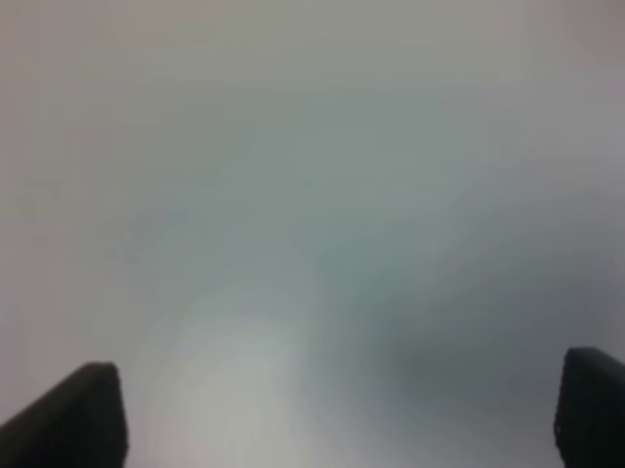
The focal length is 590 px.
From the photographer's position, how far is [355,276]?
32.1 cm

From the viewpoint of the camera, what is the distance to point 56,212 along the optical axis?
0.346 meters

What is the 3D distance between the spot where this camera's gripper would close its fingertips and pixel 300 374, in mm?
201

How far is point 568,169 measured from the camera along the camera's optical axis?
12.56 inches

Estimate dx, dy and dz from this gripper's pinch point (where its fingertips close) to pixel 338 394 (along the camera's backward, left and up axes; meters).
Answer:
(-0.192, -0.010, -0.052)

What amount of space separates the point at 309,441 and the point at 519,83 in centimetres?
22.6

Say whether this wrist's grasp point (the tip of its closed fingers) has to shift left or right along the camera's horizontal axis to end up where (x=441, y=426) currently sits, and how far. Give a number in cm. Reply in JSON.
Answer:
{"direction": "right", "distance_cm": 6.2}

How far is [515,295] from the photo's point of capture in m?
0.310

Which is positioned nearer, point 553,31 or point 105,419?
point 105,419

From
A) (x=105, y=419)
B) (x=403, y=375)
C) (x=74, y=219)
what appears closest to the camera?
(x=105, y=419)

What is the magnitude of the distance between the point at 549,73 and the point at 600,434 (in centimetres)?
27.2

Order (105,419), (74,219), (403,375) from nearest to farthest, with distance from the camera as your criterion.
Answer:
(105,419)
(403,375)
(74,219)

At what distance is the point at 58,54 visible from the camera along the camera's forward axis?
36.3cm

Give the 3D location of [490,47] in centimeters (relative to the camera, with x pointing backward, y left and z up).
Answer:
(-33.6, -10.2, 10.8)

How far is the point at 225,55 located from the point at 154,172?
0.081 meters

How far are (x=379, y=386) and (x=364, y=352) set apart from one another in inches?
0.75

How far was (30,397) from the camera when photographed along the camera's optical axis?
32.9cm

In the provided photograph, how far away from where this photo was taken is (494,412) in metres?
0.300

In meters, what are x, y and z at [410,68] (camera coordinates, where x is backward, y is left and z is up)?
(-0.339, -0.057, 0.097)

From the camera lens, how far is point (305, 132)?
1.112 feet

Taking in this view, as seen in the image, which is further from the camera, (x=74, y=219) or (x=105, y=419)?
(x=74, y=219)

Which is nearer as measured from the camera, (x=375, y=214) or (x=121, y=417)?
(x=121, y=417)

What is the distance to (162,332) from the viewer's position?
0.328 m

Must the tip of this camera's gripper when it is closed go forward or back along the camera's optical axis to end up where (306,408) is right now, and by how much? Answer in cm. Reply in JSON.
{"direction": "forward", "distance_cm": 19.2}

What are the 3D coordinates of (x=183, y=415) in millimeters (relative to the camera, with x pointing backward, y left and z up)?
(-318, 68, -96)

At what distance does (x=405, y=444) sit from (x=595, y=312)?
0.387 feet

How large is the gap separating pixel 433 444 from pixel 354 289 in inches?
3.47
